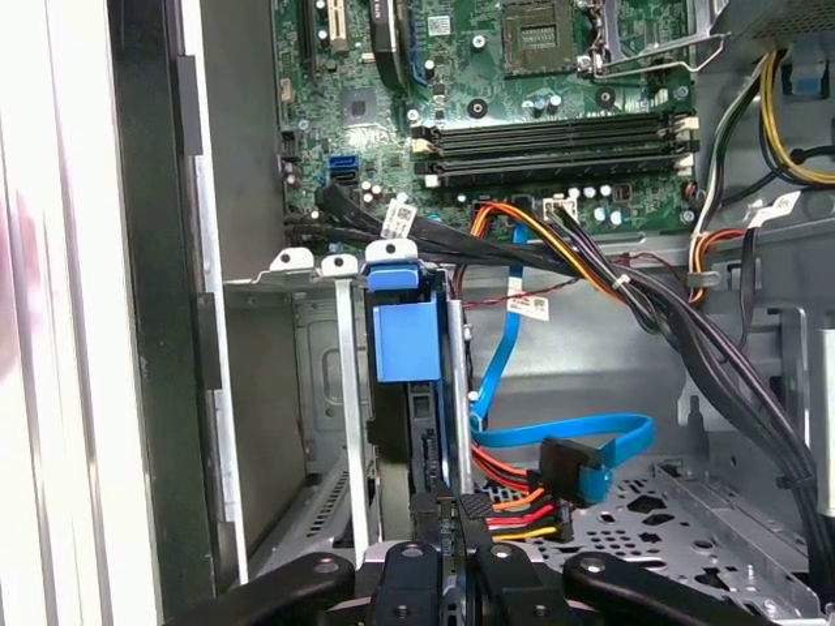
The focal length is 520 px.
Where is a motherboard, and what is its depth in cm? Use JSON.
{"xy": [448, 104], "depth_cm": 31.1}
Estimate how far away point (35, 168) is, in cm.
34.9
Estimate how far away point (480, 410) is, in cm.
25.8
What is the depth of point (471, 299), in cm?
33.3
